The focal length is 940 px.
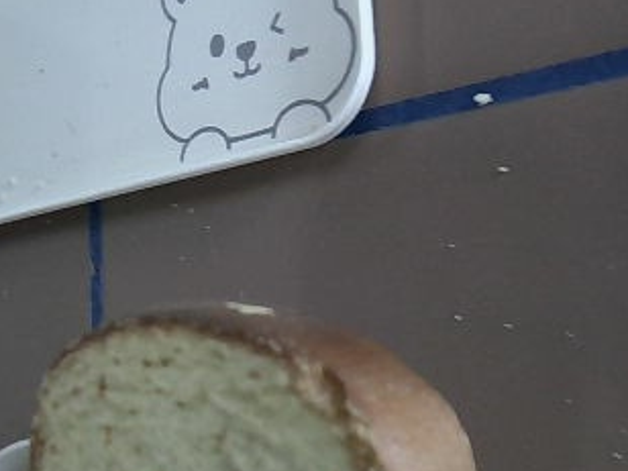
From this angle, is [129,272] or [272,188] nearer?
[272,188]

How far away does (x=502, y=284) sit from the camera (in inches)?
13.57

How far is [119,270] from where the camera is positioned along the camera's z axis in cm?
47.0

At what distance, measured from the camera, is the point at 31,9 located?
530 mm

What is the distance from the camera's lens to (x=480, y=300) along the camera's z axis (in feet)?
1.145

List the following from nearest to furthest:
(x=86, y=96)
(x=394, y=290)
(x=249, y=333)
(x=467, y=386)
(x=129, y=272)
(x=249, y=333) < (x=467, y=386) < (x=394, y=290) < (x=129, y=272) < (x=86, y=96)

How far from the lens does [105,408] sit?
0.452 ft

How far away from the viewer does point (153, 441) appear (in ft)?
0.436

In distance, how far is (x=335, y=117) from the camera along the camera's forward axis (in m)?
0.396

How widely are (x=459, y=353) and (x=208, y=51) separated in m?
0.190

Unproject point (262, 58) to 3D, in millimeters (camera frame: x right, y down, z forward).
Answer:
(-23, -78, 425)

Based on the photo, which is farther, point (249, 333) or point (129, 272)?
point (129, 272)

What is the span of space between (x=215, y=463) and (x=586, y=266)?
22.7 cm

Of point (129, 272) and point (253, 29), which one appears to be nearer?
point (253, 29)

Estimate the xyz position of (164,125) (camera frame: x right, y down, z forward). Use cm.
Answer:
(-7.2, -5.2, 45.8)

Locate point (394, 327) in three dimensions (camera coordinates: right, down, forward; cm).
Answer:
(3.2, 3.6, 37.0)

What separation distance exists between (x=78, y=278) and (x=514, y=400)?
0.249 m

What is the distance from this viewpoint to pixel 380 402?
12.3 cm

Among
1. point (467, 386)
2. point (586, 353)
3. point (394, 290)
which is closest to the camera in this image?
point (586, 353)

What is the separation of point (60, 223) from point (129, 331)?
1.251ft

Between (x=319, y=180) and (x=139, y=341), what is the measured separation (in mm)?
270

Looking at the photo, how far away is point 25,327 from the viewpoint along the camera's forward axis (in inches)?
20.13

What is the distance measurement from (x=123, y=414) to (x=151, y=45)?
1.170 feet
